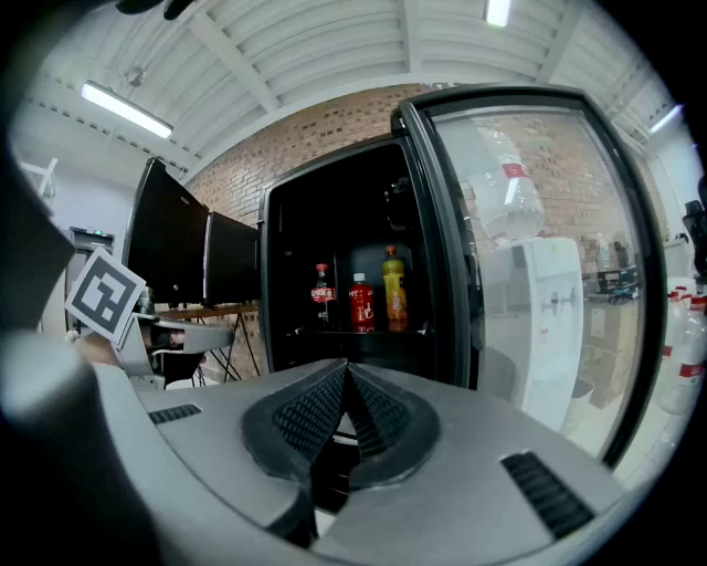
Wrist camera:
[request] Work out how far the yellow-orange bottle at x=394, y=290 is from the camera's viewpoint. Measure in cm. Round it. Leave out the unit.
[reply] 46
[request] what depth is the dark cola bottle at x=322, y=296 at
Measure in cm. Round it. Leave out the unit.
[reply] 44
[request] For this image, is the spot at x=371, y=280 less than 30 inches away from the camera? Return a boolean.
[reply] True
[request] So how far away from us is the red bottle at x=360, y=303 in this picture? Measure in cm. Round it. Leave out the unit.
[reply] 45
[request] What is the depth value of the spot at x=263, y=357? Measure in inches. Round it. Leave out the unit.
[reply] 13
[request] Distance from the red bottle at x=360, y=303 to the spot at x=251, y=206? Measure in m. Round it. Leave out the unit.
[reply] 1.38
